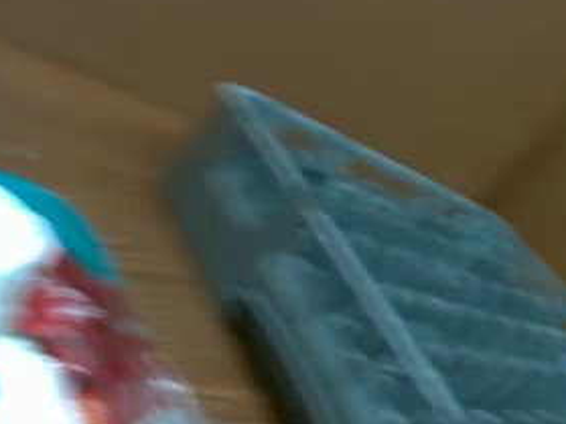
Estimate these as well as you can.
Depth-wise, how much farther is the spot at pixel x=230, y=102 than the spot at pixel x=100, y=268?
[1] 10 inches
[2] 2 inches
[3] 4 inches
[3] 4 inches
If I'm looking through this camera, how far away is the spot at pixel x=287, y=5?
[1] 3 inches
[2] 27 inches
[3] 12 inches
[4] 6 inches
[2] 27 inches
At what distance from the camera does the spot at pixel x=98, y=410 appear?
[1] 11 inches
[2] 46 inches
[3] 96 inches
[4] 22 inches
[1] 11 inches
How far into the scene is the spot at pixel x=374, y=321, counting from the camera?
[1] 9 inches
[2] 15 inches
[2] 15 inches
